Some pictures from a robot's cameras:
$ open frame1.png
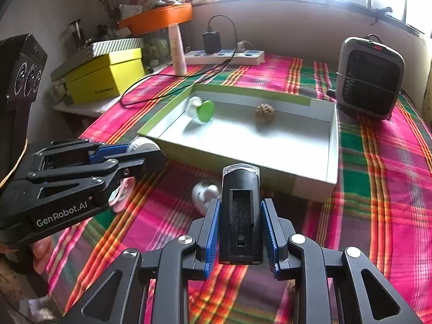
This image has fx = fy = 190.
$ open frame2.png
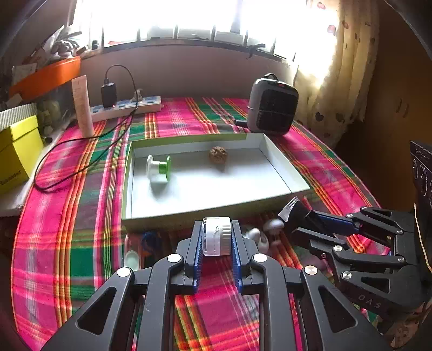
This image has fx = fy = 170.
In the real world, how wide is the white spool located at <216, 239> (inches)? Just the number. 0.7
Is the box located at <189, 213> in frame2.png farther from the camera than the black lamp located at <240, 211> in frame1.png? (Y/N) Y.
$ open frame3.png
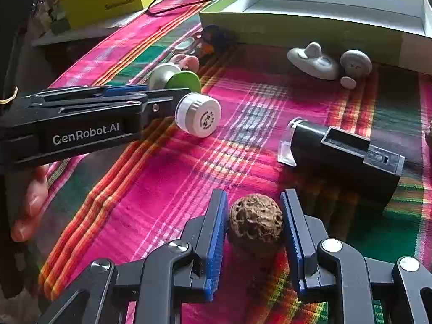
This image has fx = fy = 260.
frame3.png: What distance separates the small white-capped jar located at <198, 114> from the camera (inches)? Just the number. 6.3
